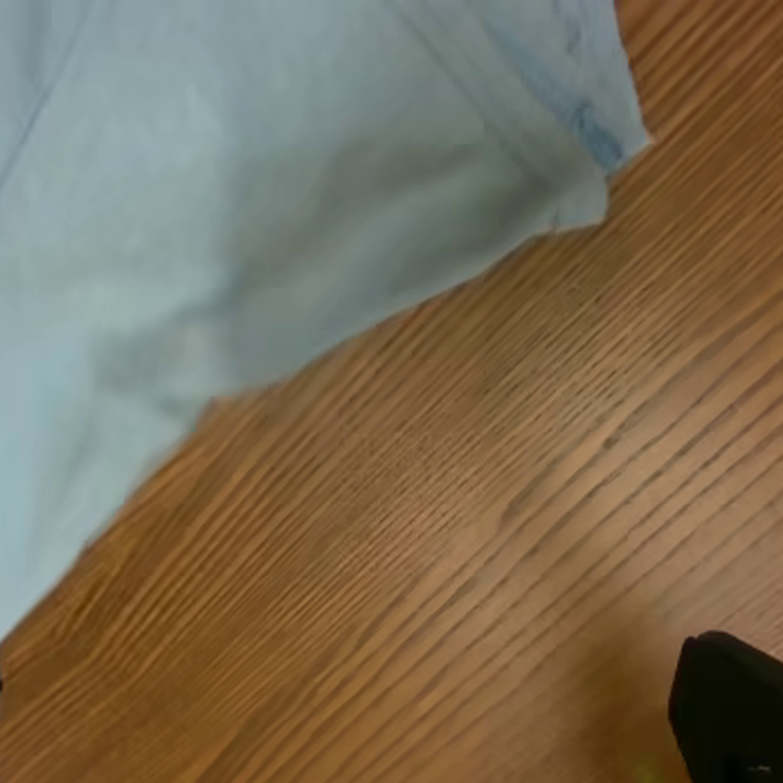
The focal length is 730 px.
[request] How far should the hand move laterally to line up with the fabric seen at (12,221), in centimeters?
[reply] Looks like 10.7 cm to the left.
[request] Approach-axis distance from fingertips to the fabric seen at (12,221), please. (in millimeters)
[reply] Close to 169 mm.
